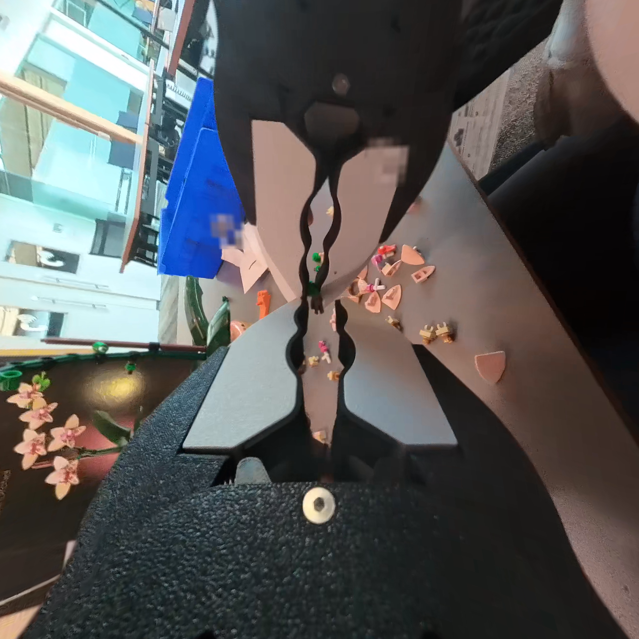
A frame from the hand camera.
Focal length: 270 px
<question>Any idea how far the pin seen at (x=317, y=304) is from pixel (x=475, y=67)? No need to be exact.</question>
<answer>0.25 metres</answer>
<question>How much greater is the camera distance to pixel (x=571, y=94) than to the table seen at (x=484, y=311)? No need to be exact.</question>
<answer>0.05 metres</answer>
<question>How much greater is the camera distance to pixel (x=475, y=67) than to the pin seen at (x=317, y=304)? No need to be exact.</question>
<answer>0.07 metres</answer>
